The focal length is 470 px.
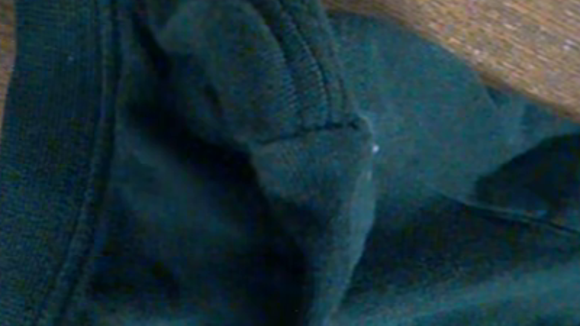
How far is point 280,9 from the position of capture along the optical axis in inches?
3.74

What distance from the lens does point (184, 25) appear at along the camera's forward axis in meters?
0.10

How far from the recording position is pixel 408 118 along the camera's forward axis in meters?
0.12

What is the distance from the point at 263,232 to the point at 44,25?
62 mm

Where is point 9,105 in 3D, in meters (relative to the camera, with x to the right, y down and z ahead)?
(-0.056, -0.011, 0.093)

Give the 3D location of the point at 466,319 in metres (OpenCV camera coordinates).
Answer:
(0.051, 0.045, 0.133)

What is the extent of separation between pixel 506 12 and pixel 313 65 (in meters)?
0.07

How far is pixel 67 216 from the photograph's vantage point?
9.5 centimetres

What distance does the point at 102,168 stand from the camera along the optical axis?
96 millimetres

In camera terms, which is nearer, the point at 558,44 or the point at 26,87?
the point at 26,87

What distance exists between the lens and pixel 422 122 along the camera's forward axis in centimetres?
12.0

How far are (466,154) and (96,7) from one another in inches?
3.78

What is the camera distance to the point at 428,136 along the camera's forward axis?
12.2 cm

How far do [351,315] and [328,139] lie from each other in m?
0.05

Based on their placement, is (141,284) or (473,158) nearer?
(141,284)

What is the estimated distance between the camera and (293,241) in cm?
10.7

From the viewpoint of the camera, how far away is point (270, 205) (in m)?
0.10

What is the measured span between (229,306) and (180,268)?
14 millimetres

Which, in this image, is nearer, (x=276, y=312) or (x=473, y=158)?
(x=276, y=312)

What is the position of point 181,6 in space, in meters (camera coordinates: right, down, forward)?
(-0.021, -0.031, 0.095)
